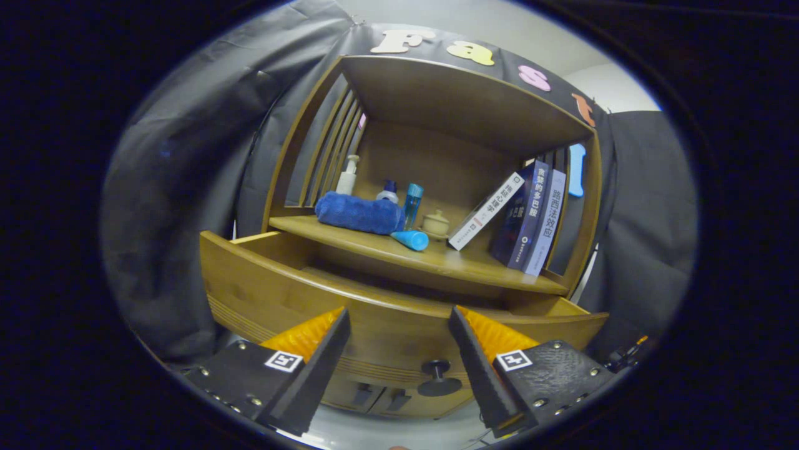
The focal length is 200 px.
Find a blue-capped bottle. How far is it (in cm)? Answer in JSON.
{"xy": [414, 189], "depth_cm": 50.4}
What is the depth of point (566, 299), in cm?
27.1
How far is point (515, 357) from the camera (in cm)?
6.5
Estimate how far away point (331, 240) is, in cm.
27.0
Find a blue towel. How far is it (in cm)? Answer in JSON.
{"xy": [345, 211], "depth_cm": 34.5}
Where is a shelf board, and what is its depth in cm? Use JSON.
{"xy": [495, 275], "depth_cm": 29.0}
